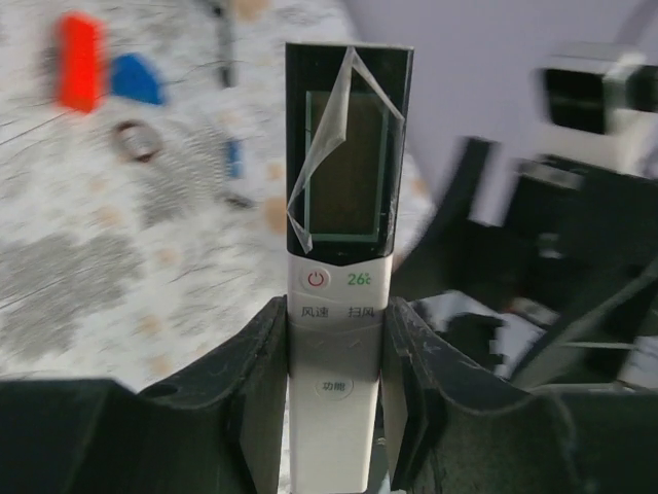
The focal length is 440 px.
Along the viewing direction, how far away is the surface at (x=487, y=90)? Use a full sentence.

The estimated depth of the surface at (x=487, y=90) from the camera is 70.9 cm.

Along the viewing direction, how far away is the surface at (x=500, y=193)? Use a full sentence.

The estimated depth of the surface at (x=500, y=193) from the camera is 77.8 cm.

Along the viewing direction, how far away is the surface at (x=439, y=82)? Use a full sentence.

The estimated depth of the surface at (x=439, y=82) from the camera is 74.1 cm.

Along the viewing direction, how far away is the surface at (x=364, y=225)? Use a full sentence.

The estimated depth of the surface at (x=364, y=225) from the camera is 11.1 cm.

